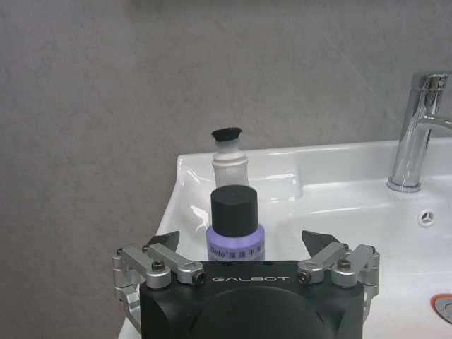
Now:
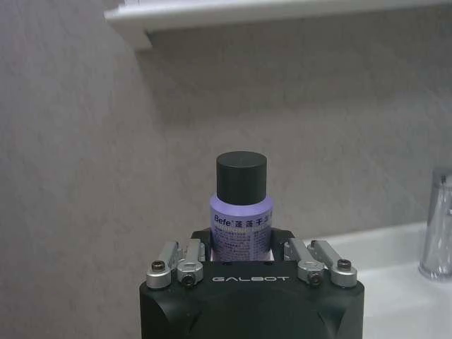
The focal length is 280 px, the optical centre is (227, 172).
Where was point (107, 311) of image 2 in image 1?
[79, 207]
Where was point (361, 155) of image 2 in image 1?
[342, 60]
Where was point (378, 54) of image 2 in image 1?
out of view
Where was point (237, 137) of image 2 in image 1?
[211, 29]
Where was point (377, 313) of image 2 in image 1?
[336, 213]
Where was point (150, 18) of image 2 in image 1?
out of view
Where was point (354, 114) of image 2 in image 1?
[338, 12]
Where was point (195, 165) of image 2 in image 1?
[165, 59]
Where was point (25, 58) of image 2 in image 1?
out of view
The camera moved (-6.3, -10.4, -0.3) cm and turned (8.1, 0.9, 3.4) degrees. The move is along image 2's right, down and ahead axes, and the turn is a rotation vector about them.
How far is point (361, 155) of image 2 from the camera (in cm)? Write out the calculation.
In image 1: (342, 60)
Lens distortion: small
Without the rotation = (342, 60) rotated by (-8.1, -0.9, -3.4) degrees = (326, 98)
Parallax in y = 98 − 155 = -57 px
Pixels from centre = 98 − 172 = -74 px
Depth = (focal length × move down − pixels from centre × move ahead) ÷ parallax = (280 × (-10.4) − (-74) × (-0.3)) ÷ (-57) = (-2912 − 22.2) ÷ (-57) = -2934.2 ÷ (-57) = 51.5 cm
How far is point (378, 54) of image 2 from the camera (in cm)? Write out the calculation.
In image 1: out of view, so can't triangulate
Estimated depth ≈ 47.4 cm
